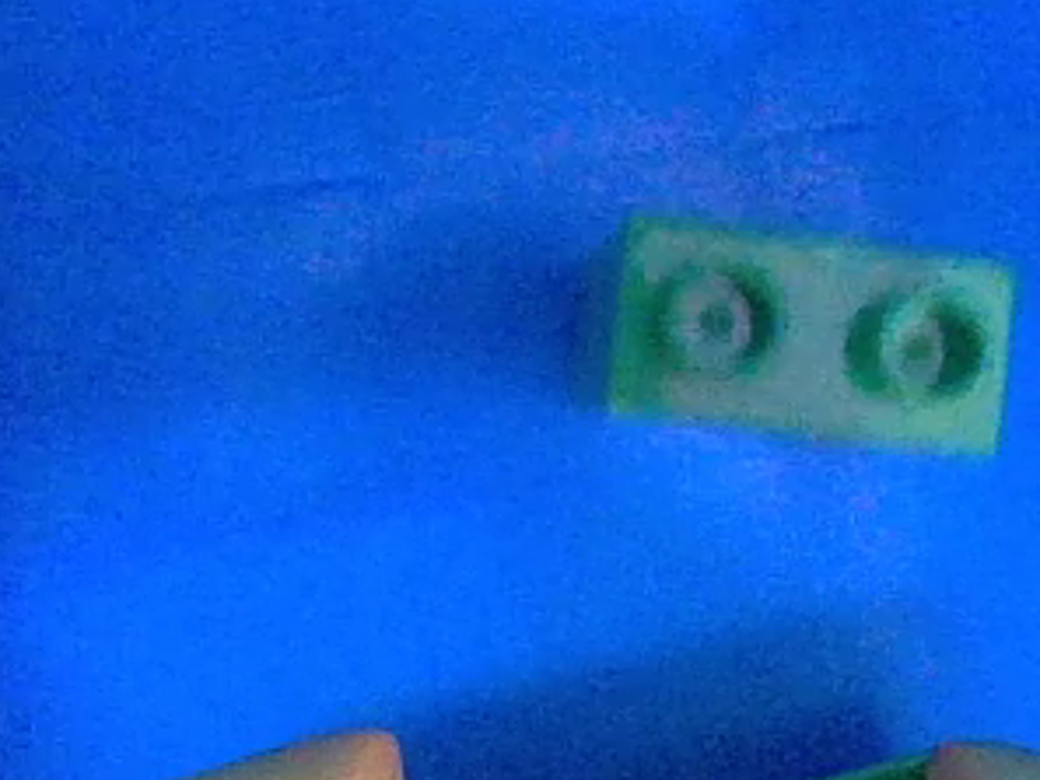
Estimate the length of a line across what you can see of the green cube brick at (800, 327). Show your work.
True size ≈ 1.4 cm
Edges: (787, 433), (812, 238)
Apparent size = √((812 − 787)² + (433 − 238)²) = 197 px
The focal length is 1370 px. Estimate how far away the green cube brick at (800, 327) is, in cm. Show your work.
Depth = focal length × true size / apparent size = 1370 × 1.4 / 197 = 9.7 cm
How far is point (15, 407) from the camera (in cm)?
13.3
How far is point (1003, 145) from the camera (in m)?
0.14
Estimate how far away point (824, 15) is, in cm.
14.3
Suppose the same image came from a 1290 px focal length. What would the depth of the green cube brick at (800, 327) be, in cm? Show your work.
Depth = focal length × true size / apparent size = 1290 × 1.4 / 197 = 9.2 cm
